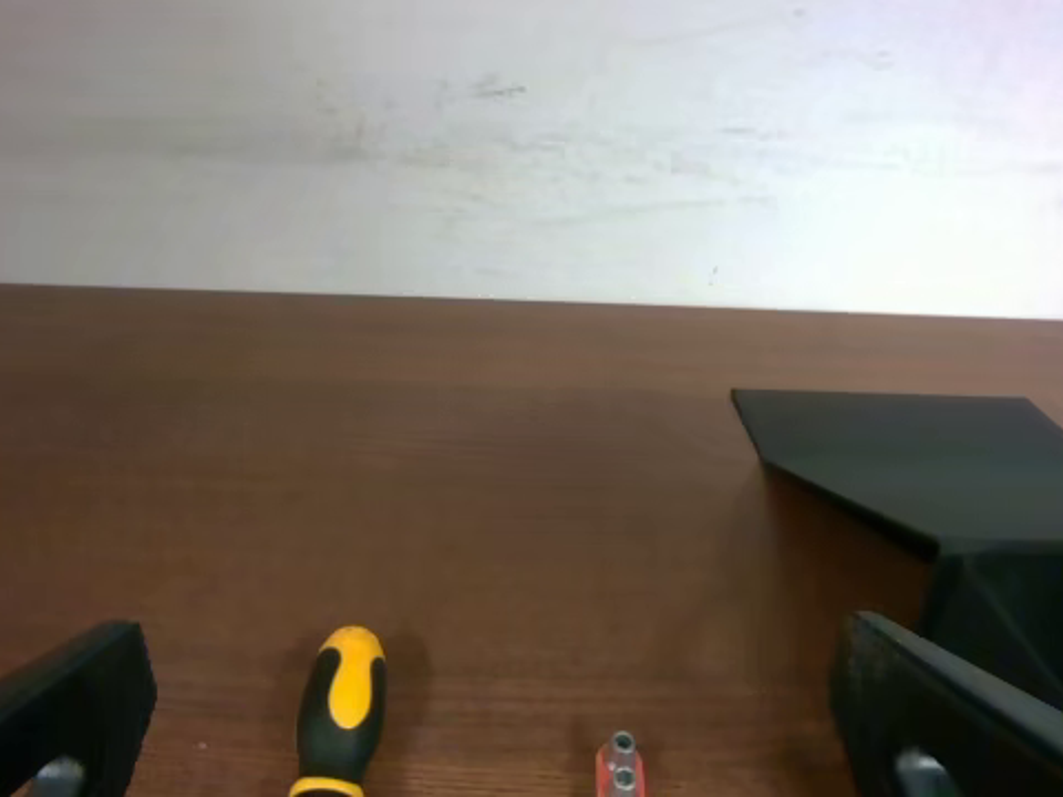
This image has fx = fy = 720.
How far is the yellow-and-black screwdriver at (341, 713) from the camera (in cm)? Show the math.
Actual size ≈ 2.9 cm
Edges: (299, 709), (382, 717)
Size in pixels = √((382 - 299)² + (717 - 709)²) = 83 px
Distance = focal length × actual size / size in pixels = 720 × 2.9 / 83 = 25.2 cm
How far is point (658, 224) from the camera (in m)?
0.589
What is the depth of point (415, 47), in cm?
53.2
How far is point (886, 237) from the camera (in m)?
0.586
